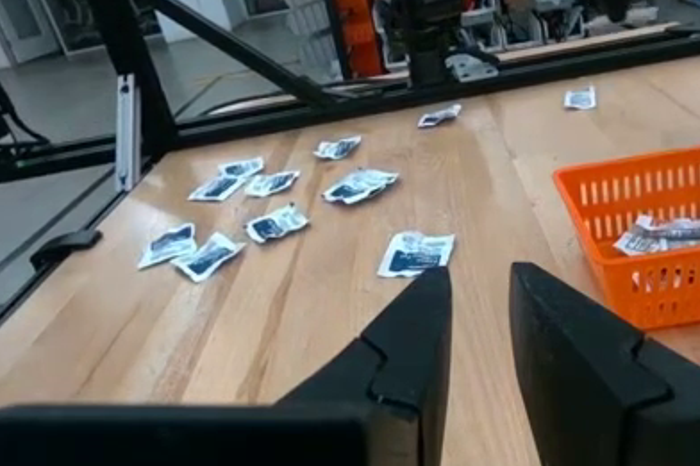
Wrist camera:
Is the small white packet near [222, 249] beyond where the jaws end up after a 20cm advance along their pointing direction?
Yep.
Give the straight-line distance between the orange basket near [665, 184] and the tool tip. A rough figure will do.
The straight-line distance between the gripper tips and the orange basket near [665, 184] is 31cm.
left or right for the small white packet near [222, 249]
To grasp the small white packet near [222, 249], the jaws have to slide left.
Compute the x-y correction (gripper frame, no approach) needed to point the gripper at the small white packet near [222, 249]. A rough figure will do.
The sideways and vertical offset from the gripper's axis to the small white packet near [222, 249] is 17cm left and 16cm down.
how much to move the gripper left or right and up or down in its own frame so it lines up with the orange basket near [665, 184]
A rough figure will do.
To line the gripper up with the orange basket near [665, 184] in its own frame, it should move 15cm right and 7cm down.
